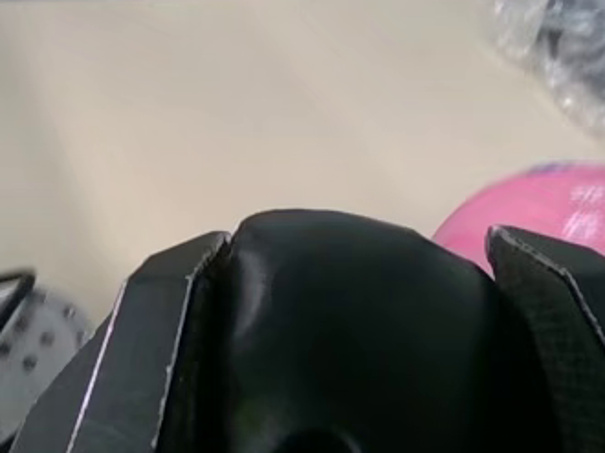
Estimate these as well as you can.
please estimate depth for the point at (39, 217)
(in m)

Approximately 0.489m.

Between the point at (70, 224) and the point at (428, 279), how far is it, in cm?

I get 44.1cm.

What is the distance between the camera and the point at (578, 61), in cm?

Close to 69.9cm.

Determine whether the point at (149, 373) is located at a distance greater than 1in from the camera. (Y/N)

Y.

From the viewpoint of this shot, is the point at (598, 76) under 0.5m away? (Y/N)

N.

